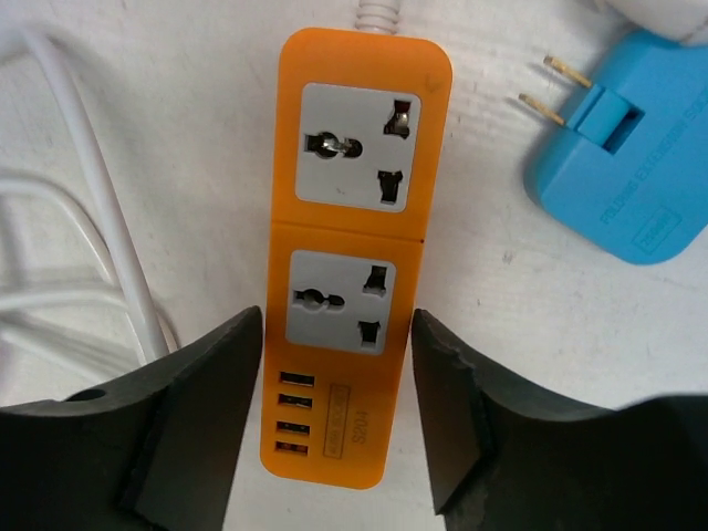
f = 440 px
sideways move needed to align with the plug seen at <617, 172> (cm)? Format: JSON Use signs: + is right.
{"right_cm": 8.9}
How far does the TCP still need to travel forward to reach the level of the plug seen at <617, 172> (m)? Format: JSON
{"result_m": 0.029}
